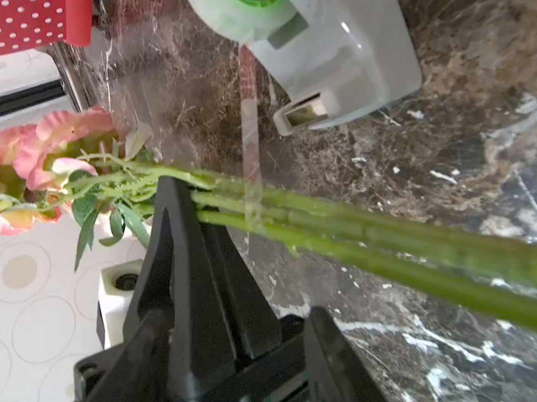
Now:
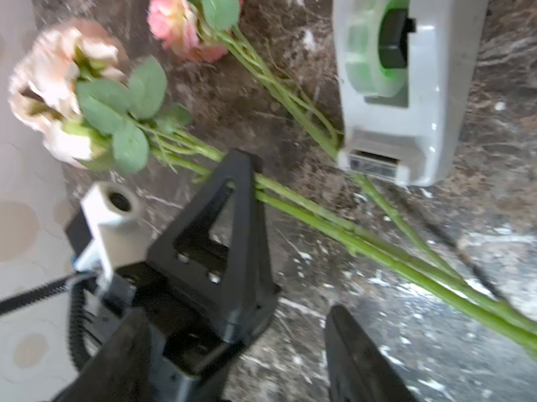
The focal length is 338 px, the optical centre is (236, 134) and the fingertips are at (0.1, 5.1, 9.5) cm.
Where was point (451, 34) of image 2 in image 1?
out of view
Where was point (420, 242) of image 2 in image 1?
[444, 180]
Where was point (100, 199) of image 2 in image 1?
[103, 287]
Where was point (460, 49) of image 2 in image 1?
out of view
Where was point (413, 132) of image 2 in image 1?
[336, 48]
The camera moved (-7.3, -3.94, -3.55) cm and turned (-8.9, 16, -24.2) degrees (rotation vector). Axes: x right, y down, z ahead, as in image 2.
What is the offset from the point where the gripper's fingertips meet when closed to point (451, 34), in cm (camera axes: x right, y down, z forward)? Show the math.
Same point in image 1: out of view, so can't triangulate
Depth by eye ≈ 14.1 cm
Right of the camera ≈ 9.0 cm
Down from the camera ≈ -3.9 cm
Offset = (right, down, depth) - fingertips = (9.0, -3.9, 14.1) - (0.1, 5.1, 9.5) = (8.9, -9.0, 4.6) cm
Would closing now pinch that exact spot? no
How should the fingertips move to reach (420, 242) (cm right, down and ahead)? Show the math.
Same point in image 1: (444, 180)
Lens distortion: small
Corrected for the turn = (444, 180) rotated by (8.9, -16, 24.2) degrees = (309, 179)
Disparity in x = 309 - 420 = -111 px
Pixels from centre = 309 - 236 = 73 px
Depth = (focal length × move right - pixels from centre × move ahead) / disparity = (338 × (-7.3) - 73 × (-3.55)) / (-111) = (-2467.4 - (-259.15)) / (-111) = -2208.25 / (-111) = 19.9 cm
Right of the camera ≈ 10.9 cm
Down from the camera ≈ 6.0 cm
Offset = (right, down, depth) - fingertips = (10.9, 6.0, 19.9) - (0.1, 5.1, 9.5) = (10.8, 0.9, 10.4) cm
Would closing now pinch that exact spot? no
